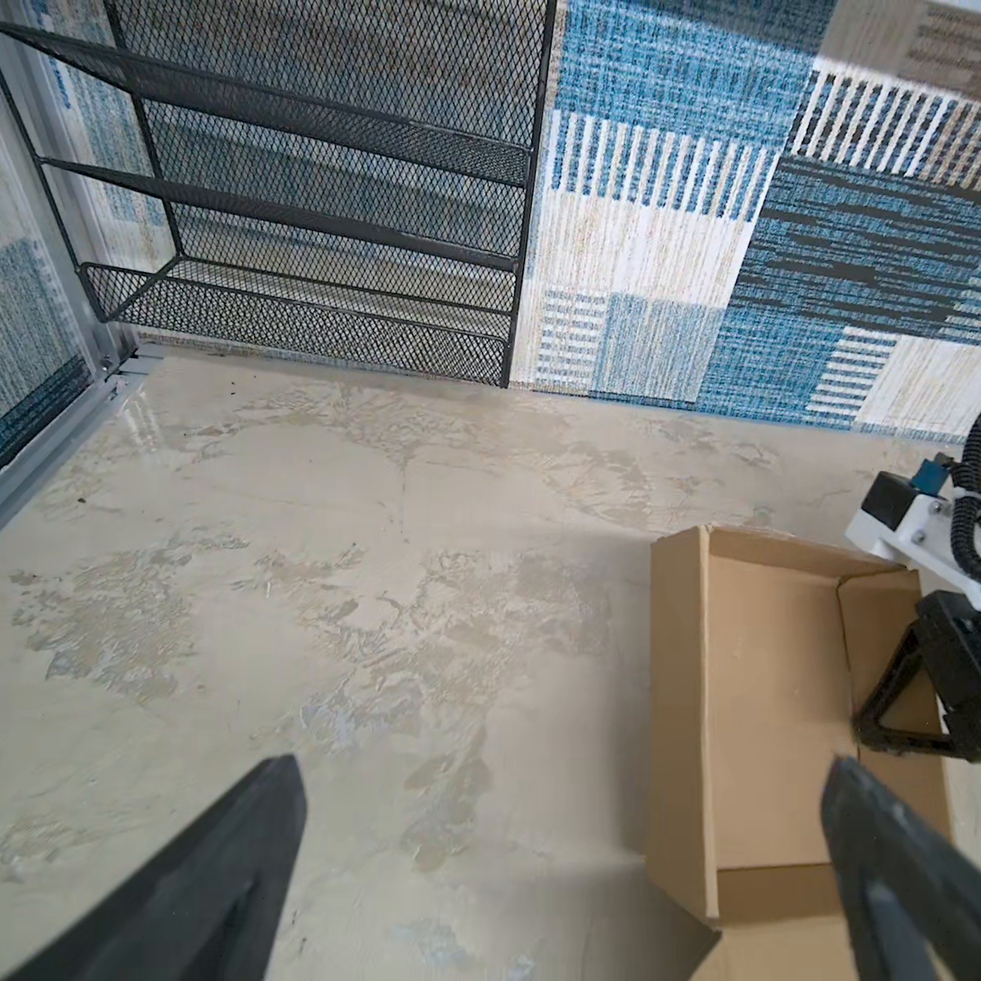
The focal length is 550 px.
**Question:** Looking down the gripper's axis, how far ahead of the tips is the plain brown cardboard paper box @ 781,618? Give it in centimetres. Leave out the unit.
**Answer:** 21.1

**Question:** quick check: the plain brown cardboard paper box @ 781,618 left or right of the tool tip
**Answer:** right

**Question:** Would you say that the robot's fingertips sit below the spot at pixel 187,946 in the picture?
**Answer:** no

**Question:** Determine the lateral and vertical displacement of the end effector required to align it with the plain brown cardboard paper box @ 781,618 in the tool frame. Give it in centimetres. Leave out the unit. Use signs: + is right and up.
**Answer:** (14.7, -14.7)

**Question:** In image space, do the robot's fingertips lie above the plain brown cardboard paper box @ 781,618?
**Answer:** no

